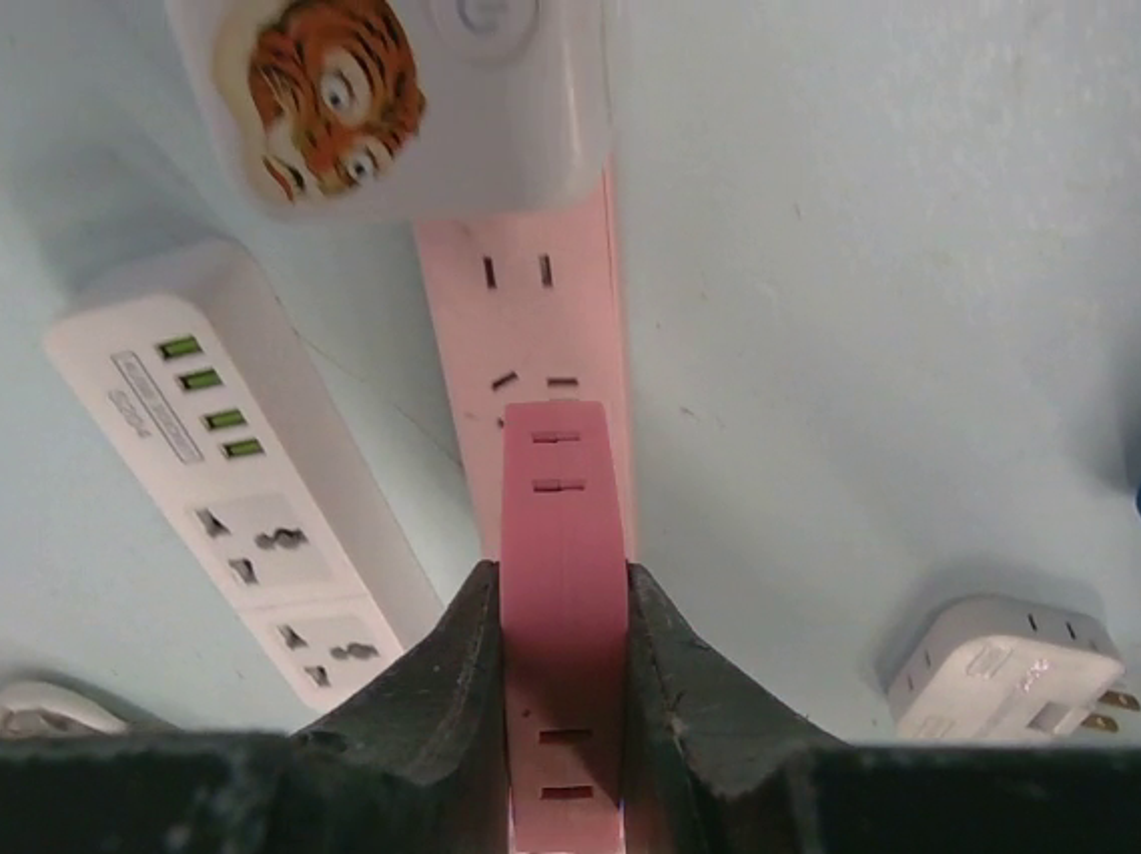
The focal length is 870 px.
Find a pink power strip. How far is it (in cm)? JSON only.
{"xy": [520, 269], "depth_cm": 18.9}
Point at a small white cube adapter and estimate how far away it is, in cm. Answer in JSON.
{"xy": [1011, 670], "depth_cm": 26.8}
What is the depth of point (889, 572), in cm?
27.0
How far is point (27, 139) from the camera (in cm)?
21.3
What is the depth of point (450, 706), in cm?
8.7
